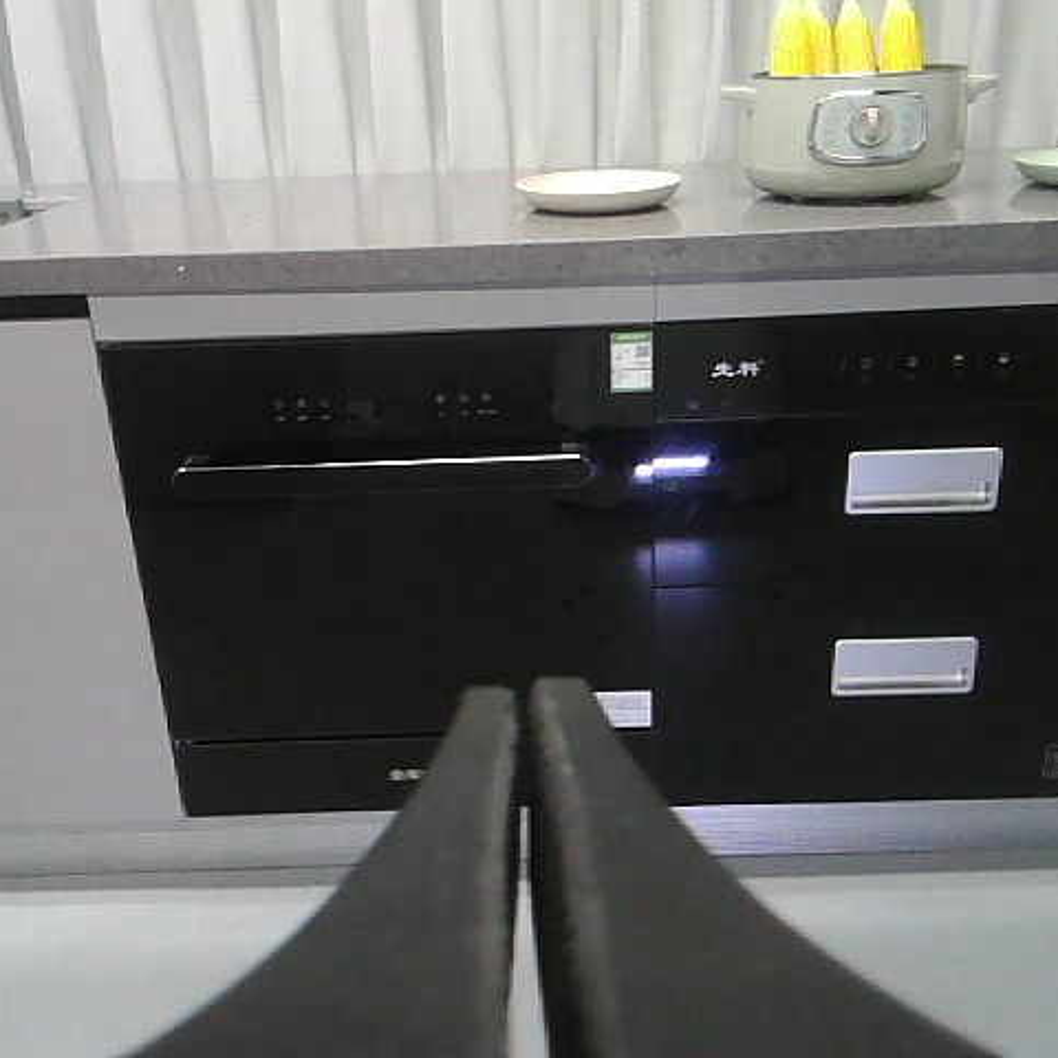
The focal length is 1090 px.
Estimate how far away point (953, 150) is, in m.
1.187
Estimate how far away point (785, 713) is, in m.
1.313
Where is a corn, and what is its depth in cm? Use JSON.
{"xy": [900, 45], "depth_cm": 125.1}
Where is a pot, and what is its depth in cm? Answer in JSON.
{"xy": [845, 133], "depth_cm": 114.5}
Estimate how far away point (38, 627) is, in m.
1.253
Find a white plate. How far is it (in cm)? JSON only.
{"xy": [596, 197], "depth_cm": 119.3}
